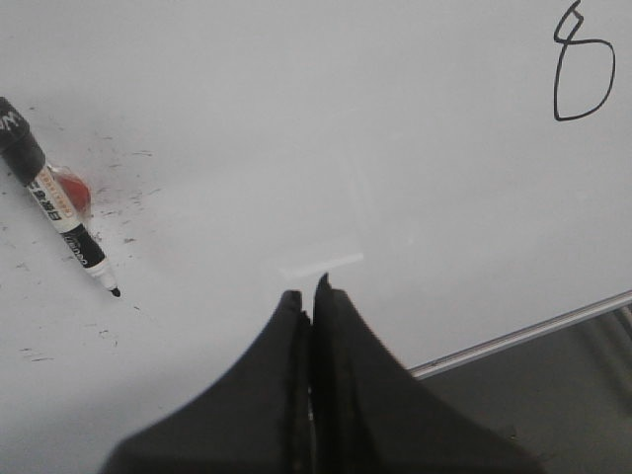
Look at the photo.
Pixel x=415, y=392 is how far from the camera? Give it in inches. Its depth is about 3.0 in.
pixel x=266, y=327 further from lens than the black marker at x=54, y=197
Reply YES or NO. NO.
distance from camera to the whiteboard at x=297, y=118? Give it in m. Looks like 0.332 m.
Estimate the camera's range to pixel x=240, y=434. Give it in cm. Depth: 6.0 cm.
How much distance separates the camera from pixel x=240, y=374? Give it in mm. Its depth is about 80 mm.
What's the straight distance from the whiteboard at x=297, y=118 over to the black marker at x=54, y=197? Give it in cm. It comes to 15.8 cm.
